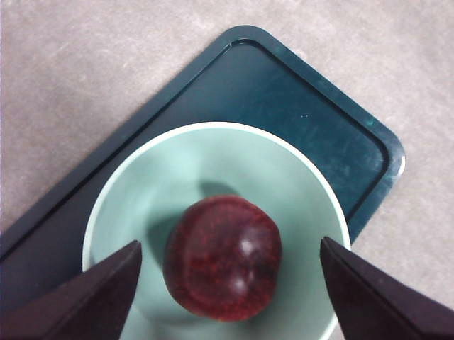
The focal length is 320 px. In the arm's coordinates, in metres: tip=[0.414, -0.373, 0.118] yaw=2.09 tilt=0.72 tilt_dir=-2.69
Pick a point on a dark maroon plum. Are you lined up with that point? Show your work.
Dark maroon plum: pixel (223, 258)
Going straight down, the gripper lands at: (231, 255)
Gap right in the image ≈ -0.003 m
Gap up in the image ≈ -0.002 m
Image right, in the arm's axes = (cos(yaw), sin(yaw)) = (cos(2.09), sin(2.09)) = (-0.496, 0.868)
Image up, in the arm's axes = (-sin(yaw), cos(yaw)) = (-0.868, -0.496)
Move = gap right × image right + gap up × image up = -0.003 × (-0.496, 0.868) + (-0.002) × (-0.868, -0.496) = (0.003, -0.002) m
Goal = tip + move = (0.414, -0.373) + (0.003, -0.002) = (0.417, -0.375) m
Distance to move = √(0.003² + (-0.002)²) = 0.004 m
Lined up (within 0.02 m)? 0.004 < 0.02, so yes
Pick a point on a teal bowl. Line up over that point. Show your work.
Teal bowl: pixel (142, 184)
Going straight down, the gripper lands at: (231, 255)
Gap right in the image ≈ -0.049 m
Gap up in the image ≈ 0.042 m
Image right, in the arm's axes = (cos(yaw), sin(yaw)) = (cos(2.09), sin(2.09)) = (-0.496, 0.868)
Image up, in the arm's axes = (-sin(yaw), cos(yaw)) = (-0.868, -0.496)
Move = gap right × image right + gap up × image up = -0.049 × (-0.496, 0.868) + 0.042 × (-0.868, -0.496) = (-0.012, -0.063) m
Goal = tip + move = (0.414, -0.373) + (-0.012, -0.063) = (0.402, -0.436) m
Distance to move = √((-0.012)² + (-0.063)²) = 0.064 m
Lined up before the move (within 0.02 m)? 0.064 ≥ 0.02, so no
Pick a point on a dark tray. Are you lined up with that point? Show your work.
Dark tray: pixel (298, 99)
Going straight down, the gripper lands at: (231, 255)
Gap right in the image ≈ 0.054 m
Gap up in the image ≈ 0.118 m
Image right, in the arm's axes = (cos(yaw), sin(yaw)) = (cos(2.09), sin(2.09)) = (-0.496, 0.868)
Image up, in the arm's axes = (-sin(yaw), cos(yaw)) = (-0.868, -0.496)
Move = gap right × image right + gap up × image up = 0.054 × (-0.496, 0.868) + 0.118 × (-0.868, -0.496) = (-0.129, -0.012) m
Goal = tip + move = (0.414, -0.373) + (-0.129, -0.012) = (0.285, -0.385) m
Distance to move = √((-0.129)² + (-0.012)²) = 0.130 m
Lined up (within 0.02 m)? 0.130 ≥ 0.02, so no
